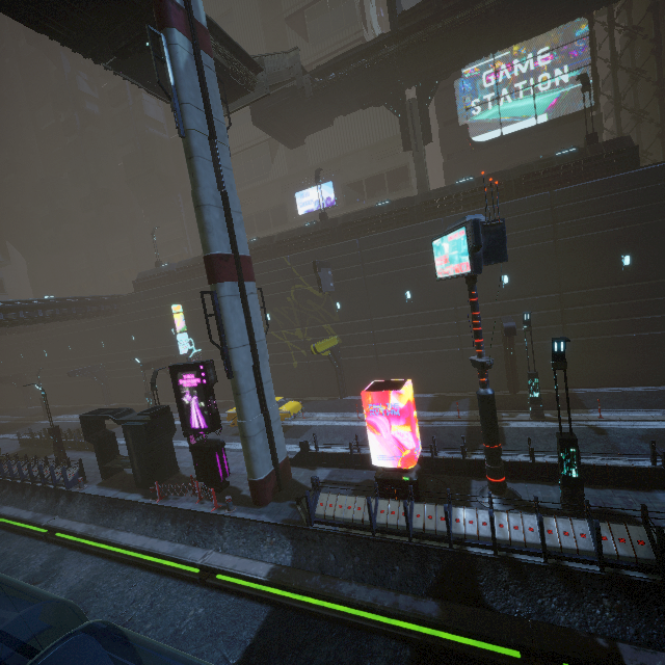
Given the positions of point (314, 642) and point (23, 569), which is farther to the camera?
point (23, 569)

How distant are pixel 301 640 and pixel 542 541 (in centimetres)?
696

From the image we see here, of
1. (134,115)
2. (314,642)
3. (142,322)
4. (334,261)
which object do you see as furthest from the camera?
(134,115)

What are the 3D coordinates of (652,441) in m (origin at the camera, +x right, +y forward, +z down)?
(10.90, 11.34, 3.70)

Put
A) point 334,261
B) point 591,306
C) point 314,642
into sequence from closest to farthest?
point 314,642 < point 591,306 < point 334,261

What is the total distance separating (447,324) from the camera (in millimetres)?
22766

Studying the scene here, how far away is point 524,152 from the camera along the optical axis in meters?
28.3

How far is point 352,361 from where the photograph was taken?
26.0m

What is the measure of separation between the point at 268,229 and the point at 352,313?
24.6m

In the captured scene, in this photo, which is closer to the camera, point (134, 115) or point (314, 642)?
point (314, 642)

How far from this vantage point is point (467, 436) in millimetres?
16547

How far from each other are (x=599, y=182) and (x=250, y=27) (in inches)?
1765

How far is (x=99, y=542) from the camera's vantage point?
1428 cm

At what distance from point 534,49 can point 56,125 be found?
72.2 meters

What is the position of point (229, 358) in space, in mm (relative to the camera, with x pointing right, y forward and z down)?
(-3986, 12820, 1022)

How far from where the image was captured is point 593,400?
18281 mm

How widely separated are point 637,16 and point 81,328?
67.2 m

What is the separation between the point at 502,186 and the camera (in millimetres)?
20719

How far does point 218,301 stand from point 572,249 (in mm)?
19771

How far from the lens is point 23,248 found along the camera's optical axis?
6412 cm

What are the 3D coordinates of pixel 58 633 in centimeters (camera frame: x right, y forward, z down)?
(-861, 1046, 946)

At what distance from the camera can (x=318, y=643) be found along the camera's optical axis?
8.81m

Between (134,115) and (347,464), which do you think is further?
(134,115)
